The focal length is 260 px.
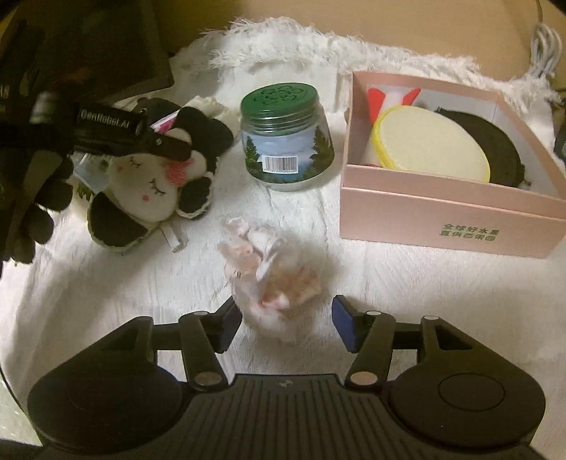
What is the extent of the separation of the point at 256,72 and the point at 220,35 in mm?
103

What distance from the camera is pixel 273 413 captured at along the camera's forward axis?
0.147ft

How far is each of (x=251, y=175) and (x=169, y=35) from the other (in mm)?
363

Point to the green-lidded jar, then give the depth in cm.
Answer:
(286, 138), 18.4 cm

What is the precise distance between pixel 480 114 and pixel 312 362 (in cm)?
33.0

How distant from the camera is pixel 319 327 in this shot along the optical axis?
144 millimetres

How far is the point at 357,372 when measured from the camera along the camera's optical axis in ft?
0.197

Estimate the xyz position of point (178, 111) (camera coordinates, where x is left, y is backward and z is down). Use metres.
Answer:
(0.134, -0.275, -0.160)

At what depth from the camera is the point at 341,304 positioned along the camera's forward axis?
0.390 ft

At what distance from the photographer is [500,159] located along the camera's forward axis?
161mm

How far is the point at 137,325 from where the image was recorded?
7.5 centimetres

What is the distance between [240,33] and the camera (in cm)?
28.4

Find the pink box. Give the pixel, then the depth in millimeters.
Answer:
[442, 209], 141 millimeters

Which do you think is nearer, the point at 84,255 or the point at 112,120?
the point at 112,120

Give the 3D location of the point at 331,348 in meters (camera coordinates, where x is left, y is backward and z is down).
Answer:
(-0.024, -0.135, 0.058)

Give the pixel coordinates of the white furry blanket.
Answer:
[105, 301]

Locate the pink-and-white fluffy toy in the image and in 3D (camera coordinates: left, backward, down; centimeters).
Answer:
[272,279], at (0.7, -12.3, 1.7)

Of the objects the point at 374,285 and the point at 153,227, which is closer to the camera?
the point at 374,285

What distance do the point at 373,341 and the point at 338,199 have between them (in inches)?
5.86

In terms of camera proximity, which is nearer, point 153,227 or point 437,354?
point 437,354

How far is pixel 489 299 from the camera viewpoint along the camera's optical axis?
134 mm
